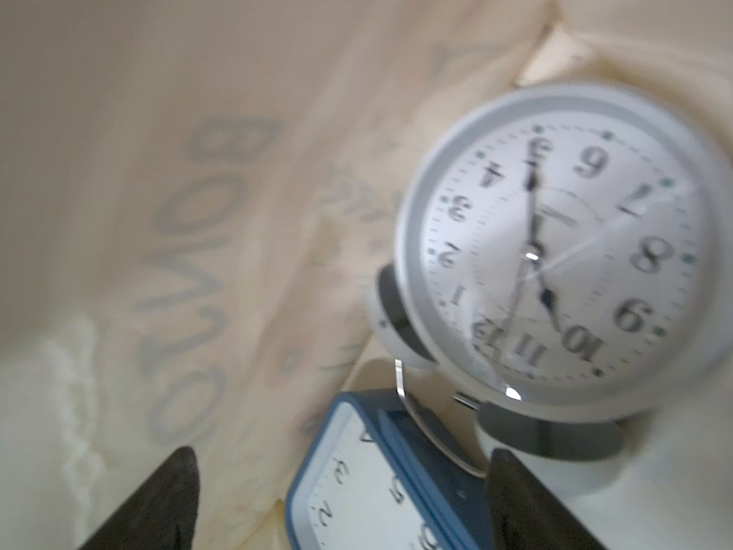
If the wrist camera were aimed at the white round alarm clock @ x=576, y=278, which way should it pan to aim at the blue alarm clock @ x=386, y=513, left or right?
Left
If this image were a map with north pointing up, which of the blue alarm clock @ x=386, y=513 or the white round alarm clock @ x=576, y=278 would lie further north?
The white round alarm clock
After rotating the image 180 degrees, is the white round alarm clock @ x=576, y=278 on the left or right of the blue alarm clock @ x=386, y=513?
Left
